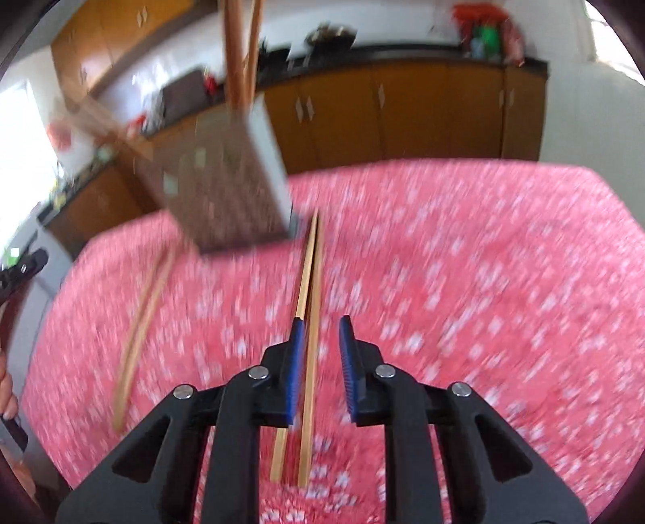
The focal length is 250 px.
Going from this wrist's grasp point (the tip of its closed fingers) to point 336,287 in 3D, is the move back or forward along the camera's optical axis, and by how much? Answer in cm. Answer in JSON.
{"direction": "forward", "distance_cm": 8.2}

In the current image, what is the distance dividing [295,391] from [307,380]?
94 millimetres

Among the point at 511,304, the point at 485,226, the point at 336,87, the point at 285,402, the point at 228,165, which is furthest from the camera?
the point at 336,87

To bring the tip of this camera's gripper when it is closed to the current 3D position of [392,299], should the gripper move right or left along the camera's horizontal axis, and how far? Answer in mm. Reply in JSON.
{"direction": "right", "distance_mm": 55}

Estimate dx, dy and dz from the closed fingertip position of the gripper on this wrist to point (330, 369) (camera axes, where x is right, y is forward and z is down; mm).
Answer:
(5, 33, 38)

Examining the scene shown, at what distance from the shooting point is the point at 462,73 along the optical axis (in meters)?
0.879

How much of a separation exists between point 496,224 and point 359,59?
1.204 metres

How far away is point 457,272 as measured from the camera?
192 millimetres

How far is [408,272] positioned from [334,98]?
124.0cm

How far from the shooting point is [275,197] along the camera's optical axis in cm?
22.5

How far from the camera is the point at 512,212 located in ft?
0.739

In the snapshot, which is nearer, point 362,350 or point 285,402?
point 285,402

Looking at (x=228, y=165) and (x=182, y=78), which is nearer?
(x=228, y=165)

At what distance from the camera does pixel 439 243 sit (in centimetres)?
21.9

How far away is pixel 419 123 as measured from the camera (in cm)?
115.6

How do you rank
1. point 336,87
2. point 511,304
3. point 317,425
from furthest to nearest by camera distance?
point 336,87 → point 511,304 → point 317,425

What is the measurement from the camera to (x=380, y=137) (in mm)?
1249

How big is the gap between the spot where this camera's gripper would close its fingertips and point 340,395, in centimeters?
5.6

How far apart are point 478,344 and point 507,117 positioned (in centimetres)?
160.5

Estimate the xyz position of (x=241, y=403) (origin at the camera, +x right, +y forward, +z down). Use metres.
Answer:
(-0.023, 0.060, 0.040)

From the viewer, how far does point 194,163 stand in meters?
0.187

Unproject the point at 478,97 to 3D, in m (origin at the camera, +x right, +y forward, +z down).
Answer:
(0.878, 0.958, -0.924)

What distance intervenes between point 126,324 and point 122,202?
187.7cm

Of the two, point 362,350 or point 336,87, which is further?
point 336,87

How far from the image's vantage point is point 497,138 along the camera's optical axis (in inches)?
43.86

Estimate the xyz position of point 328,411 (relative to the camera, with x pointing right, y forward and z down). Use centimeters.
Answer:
(0.4, 14.2, 9.7)

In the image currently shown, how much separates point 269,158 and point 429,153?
1.396 m
